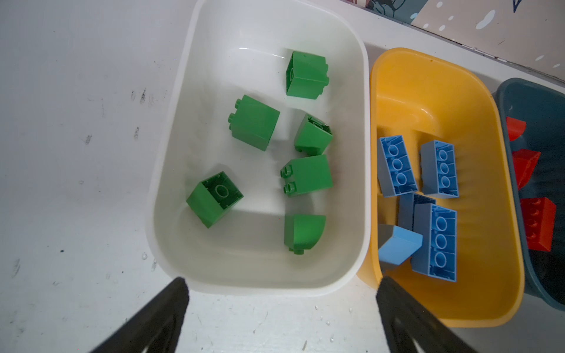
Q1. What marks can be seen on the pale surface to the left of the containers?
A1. The pale surface has small, scattered dark specks and smudges on it.

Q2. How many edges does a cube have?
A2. A cube has twelve edges.

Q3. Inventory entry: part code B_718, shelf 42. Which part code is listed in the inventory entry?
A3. The part code listed is B_718.

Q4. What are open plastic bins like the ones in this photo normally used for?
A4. They are normally used for storing and sorting small items.

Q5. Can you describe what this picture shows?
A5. Toy building blocks sit sorted by colour in three open containers on a pale surface, with two dark gripper fingers at the bottom edge.

Q6. Am I to the right of the white tub at (232, 285), meaning I should slide left? Write 1 for yes and 0 for no.
A6. 1

